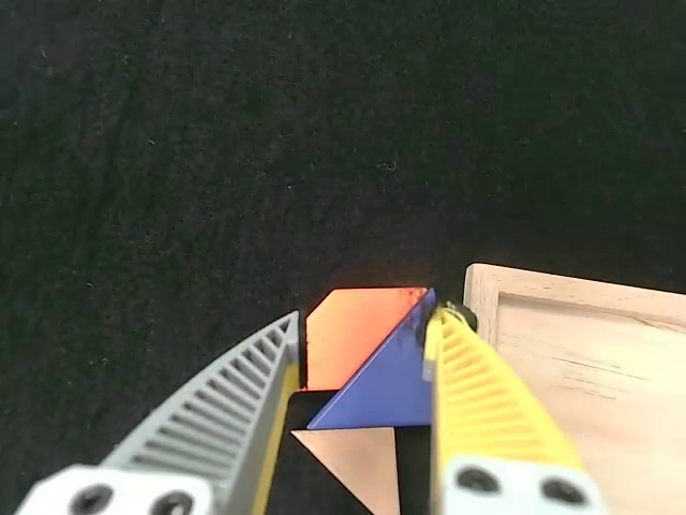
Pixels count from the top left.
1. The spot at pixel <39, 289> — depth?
170 mm
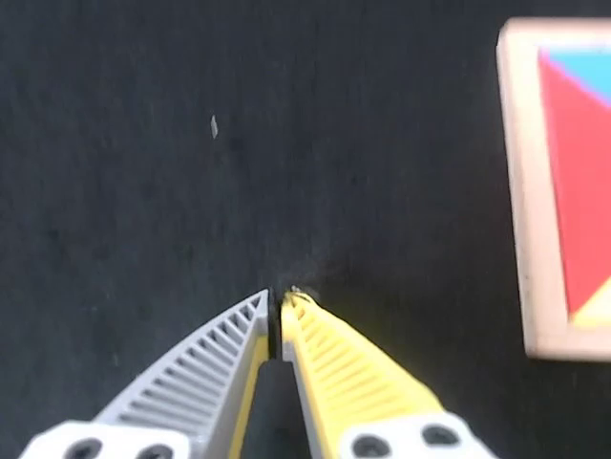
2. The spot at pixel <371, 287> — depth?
142 mm
